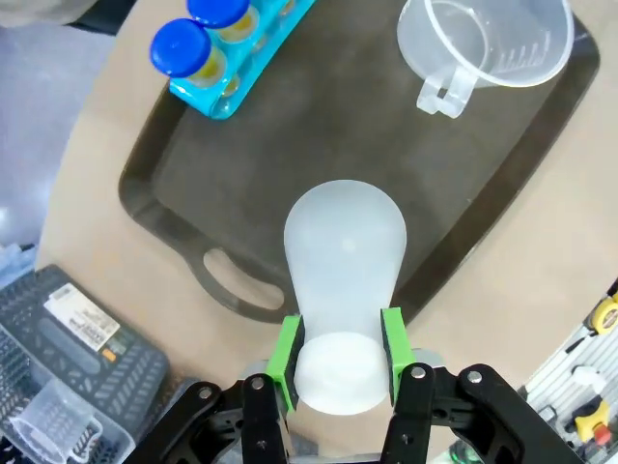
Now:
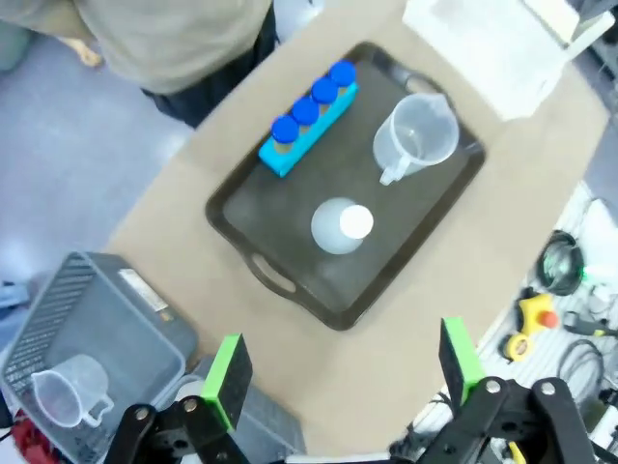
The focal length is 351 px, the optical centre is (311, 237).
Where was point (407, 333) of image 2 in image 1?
[465, 342]
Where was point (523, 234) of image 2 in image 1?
out of view
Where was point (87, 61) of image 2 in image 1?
out of view
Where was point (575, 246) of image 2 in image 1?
out of view
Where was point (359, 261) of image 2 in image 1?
hidden
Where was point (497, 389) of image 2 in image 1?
on the gripper
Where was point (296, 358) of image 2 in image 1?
hidden
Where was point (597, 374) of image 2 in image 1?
out of view
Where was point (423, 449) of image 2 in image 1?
hidden
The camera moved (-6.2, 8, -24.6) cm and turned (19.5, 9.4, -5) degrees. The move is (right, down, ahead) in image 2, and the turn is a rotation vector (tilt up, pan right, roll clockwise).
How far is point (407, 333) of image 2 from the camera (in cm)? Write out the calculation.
Same point in image 1: (465, 342)
Lens distortion: too large to triangulate
Estimated depth ≈ 55.1 cm
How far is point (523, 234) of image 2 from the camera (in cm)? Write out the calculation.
Same point in image 1: out of view, so can't triangulate
Estimated depth ≈ 56.6 cm
